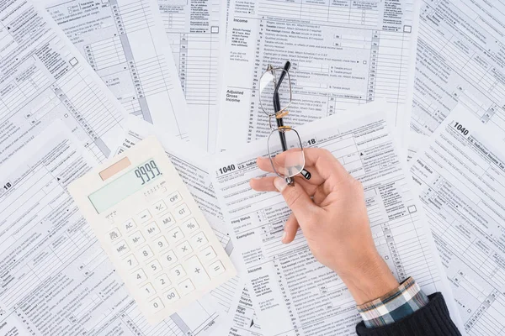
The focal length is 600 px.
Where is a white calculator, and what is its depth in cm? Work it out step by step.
Pixel: (152, 229)
Endpoints: (110, 160), (194, 300)
Span in pixels = √((194 - 110)² + (300 - 160)²) = 163 px
Actual span ≈ 18.2 cm
Distance from the camera = focal length · actual span / span in pixels = 600 · 18.2 / 163 = 67.0 cm
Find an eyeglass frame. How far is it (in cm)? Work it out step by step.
Pixel: (279, 119)
Endpoints: (269, 64), (293, 185)
Span in pixels = √((293 - 269)² + (185 - 64)²) = 123 px
Actual span ≈ 13.3 cm
Distance from the camera = focal length · actual span / span in pixels = 600 · 13.3 / 123 = 64.9 cm
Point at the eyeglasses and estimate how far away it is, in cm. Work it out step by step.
Pixel: (286, 134)
Endpoints: (270, 65), (292, 185)
Span in pixels = √((292 - 270)² + (185 - 65)²) = 122 px
Actual span ≈ 13.6 cm
Distance from the camera = focal length · actual span / span in pixels = 600 · 13.6 / 122 = 66.9 cm
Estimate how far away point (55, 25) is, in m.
0.680
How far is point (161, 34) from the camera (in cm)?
68.0
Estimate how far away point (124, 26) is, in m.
0.681
